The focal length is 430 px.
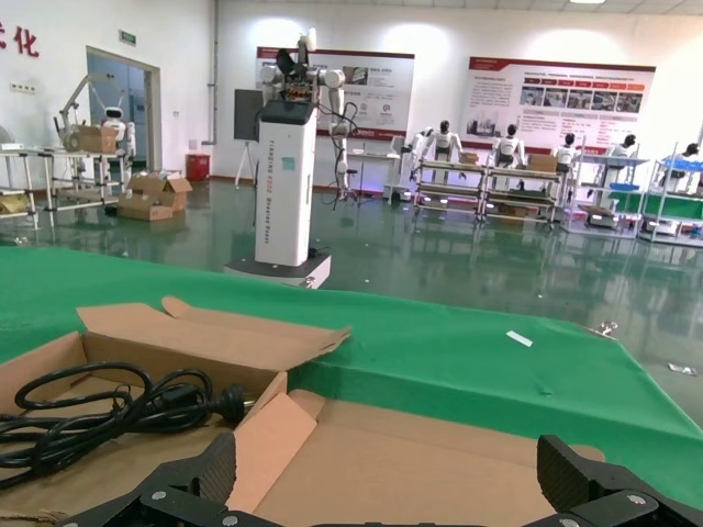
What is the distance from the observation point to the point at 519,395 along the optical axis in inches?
19.77

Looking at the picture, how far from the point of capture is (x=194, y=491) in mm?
121

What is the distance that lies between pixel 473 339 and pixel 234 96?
683.1 cm

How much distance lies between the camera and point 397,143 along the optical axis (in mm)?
6259

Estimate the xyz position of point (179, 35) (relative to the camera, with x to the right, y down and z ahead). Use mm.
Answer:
(-2492, -3297, 6092)

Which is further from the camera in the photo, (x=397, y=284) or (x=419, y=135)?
(x=419, y=135)

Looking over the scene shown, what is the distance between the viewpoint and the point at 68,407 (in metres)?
0.42

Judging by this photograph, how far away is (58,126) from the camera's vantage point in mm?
4791

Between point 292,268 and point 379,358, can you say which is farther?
point 292,268

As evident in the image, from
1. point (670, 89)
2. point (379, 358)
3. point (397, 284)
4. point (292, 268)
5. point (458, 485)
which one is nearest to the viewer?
point (458, 485)

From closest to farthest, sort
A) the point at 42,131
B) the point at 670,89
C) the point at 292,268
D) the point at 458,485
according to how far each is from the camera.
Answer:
the point at 458,485 → the point at 292,268 → the point at 42,131 → the point at 670,89

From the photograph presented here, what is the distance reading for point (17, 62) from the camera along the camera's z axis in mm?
4374

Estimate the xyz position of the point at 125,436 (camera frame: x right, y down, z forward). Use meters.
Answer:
(-0.213, 0.159, 0.398)

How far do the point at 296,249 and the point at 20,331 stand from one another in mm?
2070

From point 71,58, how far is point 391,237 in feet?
13.74

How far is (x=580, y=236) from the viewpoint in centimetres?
539.0

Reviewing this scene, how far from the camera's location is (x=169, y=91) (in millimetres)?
6111

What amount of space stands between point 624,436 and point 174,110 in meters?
6.95

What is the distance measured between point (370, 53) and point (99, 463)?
258.88 inches

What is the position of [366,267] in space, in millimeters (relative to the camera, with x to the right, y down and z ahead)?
(105, 11, 3632)

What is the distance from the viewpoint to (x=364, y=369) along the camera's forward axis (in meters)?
0.53

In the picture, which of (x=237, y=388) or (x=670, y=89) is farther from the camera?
(x=670, y=89)

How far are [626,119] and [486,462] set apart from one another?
6.84m
